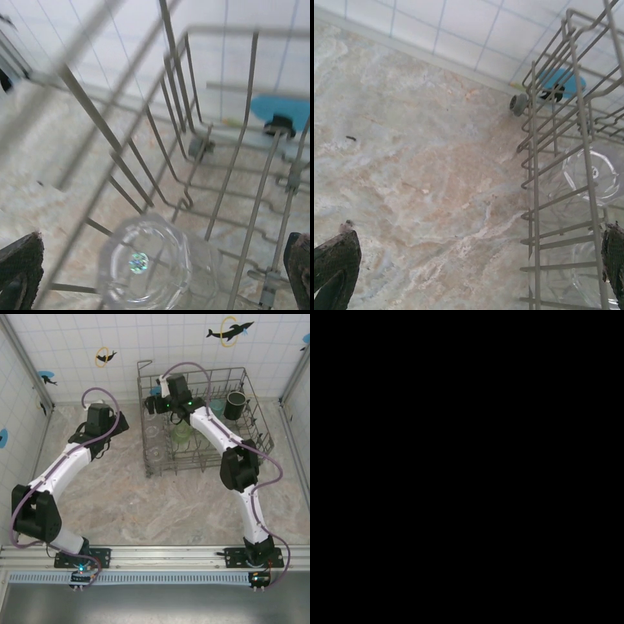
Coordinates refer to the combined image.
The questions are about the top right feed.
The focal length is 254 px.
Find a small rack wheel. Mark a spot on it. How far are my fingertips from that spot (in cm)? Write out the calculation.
Where the fingertips would meet: at (481, 243), depth ≈ 9.6 cm
Small rack wheel: at (517, 103), depth ≈ 38.7 cm
Ahead = object depth − fingertip depth = 38.7 − 9.6 = 29.1 cm
Right of the fingertips ≈ 5.9 cm
Down from the fingertips ≈ -11.3 cm
Distance = √(ahead² + right² + down²) = √(29.1² + 5.9² + (-11.3)²) = 31.8 cm
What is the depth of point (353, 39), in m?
0.380
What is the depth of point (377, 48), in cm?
38.7
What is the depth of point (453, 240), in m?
0.301
